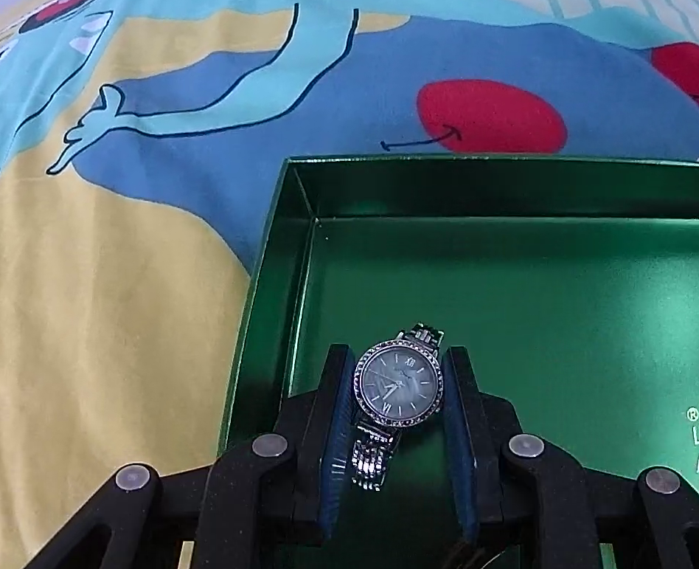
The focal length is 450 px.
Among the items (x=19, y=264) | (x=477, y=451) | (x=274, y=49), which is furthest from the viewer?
(x=274, y=49)

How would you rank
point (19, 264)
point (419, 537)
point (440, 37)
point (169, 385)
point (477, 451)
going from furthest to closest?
point (440, 37) → point (19, 264) → point (169, 385) → point (419, 537) → point (477, 451)

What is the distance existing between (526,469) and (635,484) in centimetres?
2.1

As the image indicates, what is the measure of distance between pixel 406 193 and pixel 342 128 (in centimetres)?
5.9

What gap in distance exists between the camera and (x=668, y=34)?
0.585 feet

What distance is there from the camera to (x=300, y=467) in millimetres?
77

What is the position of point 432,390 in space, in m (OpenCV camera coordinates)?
(0.021, 0.027, 0.113)

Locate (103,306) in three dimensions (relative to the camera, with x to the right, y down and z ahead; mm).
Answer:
(-101, 11, 167)

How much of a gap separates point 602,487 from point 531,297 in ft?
0.28

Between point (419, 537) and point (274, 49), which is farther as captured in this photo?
point (274, 49)

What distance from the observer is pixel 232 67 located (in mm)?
242

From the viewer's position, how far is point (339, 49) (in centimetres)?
22.8

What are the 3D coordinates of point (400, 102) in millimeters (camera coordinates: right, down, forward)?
(22, -82, 195)

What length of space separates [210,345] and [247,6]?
0.870 feet

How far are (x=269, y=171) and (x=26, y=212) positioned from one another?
6.07 inches

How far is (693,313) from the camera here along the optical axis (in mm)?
128

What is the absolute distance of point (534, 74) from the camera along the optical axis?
0.19 m

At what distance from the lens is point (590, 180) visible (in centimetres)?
13.8

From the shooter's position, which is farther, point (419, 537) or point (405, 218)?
point (405, 218)

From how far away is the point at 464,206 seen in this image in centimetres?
15.6

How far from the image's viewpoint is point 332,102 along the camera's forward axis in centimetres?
20.4

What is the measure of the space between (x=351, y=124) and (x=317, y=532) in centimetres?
16.9

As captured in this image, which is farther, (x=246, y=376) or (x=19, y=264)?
(x=19, y=264)
